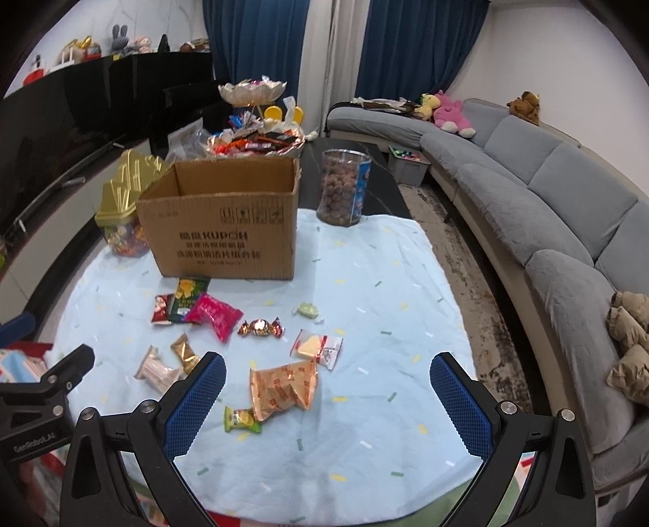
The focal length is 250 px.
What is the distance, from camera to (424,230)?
4.236 ft

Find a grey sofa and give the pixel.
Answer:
(548,211)

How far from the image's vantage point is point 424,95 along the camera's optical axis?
75.12 inches

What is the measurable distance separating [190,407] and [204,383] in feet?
0.046

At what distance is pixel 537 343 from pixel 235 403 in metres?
0.902

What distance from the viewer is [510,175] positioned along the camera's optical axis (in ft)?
3.988

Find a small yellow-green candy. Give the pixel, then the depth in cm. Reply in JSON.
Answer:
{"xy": [241, 420], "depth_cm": 22.5}

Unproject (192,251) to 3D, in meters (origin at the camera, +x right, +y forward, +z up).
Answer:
(-0.203, 0.332, 0.040)

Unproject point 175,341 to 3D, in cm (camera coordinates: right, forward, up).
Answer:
(-21.2, 29.1, -8.7)

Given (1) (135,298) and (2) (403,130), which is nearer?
(1) (135,298)

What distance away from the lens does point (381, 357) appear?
0.311 metres

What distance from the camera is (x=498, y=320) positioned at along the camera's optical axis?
2.906 ft

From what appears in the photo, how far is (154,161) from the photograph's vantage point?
40.2cm

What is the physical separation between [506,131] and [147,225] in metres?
2.254

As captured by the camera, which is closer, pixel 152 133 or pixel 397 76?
pixel 152 133

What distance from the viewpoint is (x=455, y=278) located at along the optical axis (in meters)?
1.040

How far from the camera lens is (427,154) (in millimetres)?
1570

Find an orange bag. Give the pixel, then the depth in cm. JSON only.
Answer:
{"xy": [284, 383], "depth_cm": 23.9}

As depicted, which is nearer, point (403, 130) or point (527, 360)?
point (527, 360)

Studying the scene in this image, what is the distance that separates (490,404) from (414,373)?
249 millimetres
